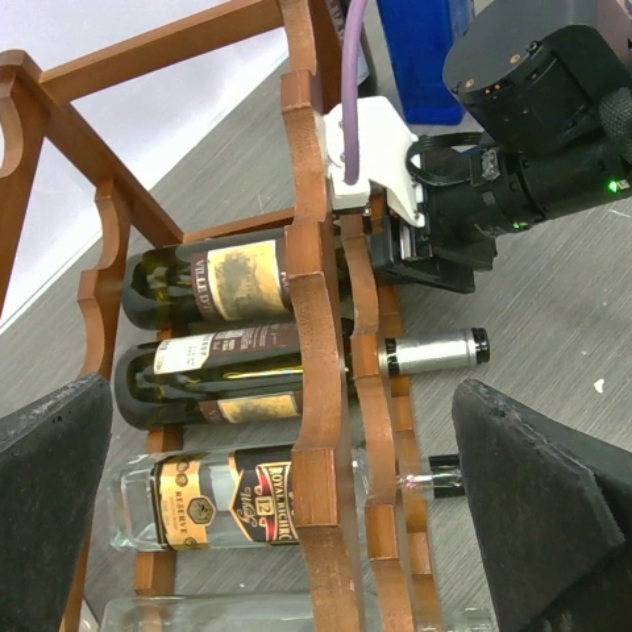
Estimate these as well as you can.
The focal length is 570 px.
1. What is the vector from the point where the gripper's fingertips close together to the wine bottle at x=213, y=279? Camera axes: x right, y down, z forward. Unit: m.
-0.061, -0.051, 0.329
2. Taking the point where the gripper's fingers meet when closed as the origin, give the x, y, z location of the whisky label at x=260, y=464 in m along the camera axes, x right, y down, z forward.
-0.017, 0.080, 0.236
